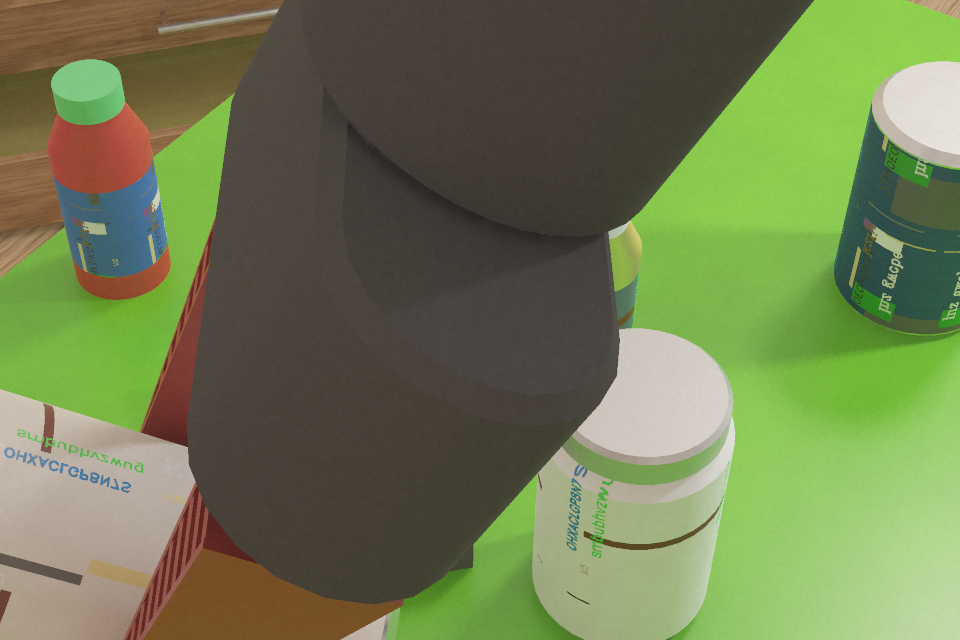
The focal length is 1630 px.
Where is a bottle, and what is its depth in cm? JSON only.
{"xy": [106, 184], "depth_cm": 72.8}
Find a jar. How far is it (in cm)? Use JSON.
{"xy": [637, 496], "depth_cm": 57.4}
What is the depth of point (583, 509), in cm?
58.7
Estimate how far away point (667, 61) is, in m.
0.241
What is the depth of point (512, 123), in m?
0.248
